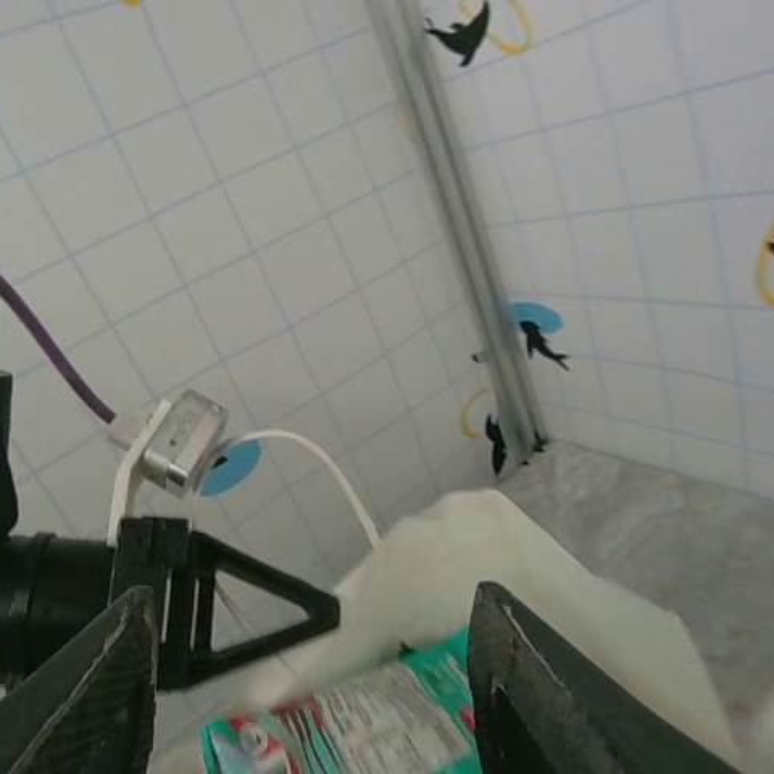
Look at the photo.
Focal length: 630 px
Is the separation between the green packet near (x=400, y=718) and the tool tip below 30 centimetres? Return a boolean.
true
